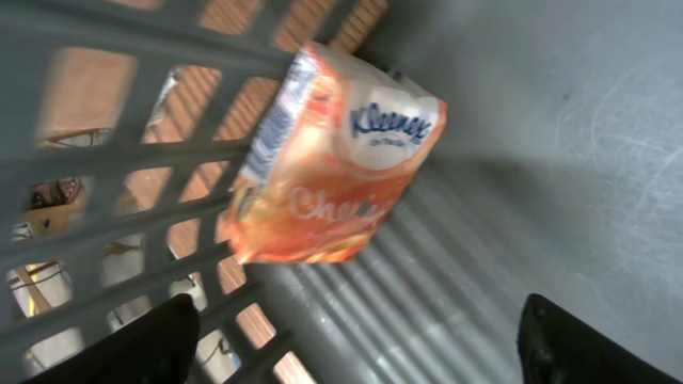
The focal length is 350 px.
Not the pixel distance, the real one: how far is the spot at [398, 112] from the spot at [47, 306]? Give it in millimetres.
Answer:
121
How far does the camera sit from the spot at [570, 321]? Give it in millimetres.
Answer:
74
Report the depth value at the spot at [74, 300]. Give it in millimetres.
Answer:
110
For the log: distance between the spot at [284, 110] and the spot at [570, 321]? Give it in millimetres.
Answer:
89
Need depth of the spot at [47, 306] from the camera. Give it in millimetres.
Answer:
104
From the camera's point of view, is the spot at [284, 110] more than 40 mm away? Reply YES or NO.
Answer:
YES
